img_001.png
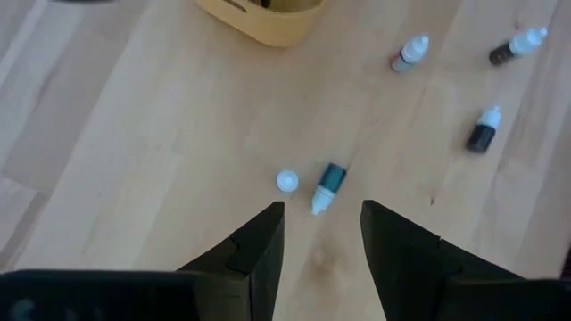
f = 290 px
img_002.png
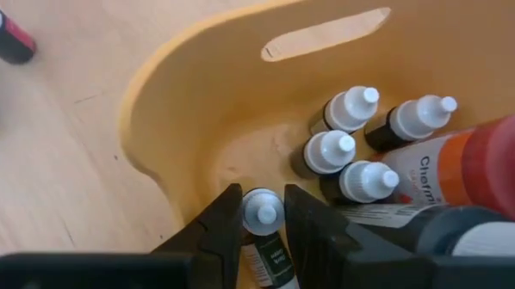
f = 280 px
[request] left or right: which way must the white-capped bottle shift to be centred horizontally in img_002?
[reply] Left.
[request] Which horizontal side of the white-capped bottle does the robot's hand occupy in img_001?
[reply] Left.
